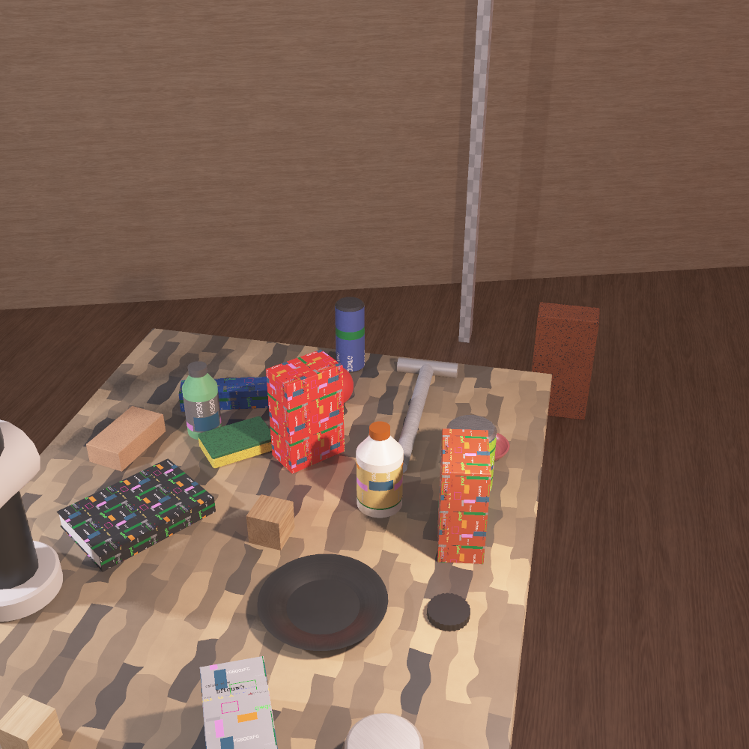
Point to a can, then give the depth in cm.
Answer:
(350, 333), 161.7 cm

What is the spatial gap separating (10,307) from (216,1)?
1.532 m

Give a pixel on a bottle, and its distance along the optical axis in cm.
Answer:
(379, 472), 127.9 cm

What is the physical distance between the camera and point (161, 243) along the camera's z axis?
3.737m

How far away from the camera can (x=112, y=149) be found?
3.509 m

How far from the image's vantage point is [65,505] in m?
1.348

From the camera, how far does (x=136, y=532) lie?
1.256 meters

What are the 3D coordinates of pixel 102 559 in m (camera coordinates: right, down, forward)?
(-0.368, 0.251, 1.221)

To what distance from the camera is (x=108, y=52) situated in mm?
3319

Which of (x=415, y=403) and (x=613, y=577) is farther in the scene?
(x=613, y=577)

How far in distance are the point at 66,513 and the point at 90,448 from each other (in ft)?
0.504

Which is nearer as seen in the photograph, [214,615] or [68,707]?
[68,707]

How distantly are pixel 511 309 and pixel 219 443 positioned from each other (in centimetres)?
253.2

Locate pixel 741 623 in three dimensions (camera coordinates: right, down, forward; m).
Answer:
(0.952, 0.645, 2.331)

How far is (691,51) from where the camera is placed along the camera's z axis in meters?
3.599

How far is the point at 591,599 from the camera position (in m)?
2.402

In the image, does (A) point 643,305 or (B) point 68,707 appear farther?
(A) point 643,305

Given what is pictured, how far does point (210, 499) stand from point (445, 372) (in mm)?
523

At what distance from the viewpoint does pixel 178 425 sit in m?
1.522
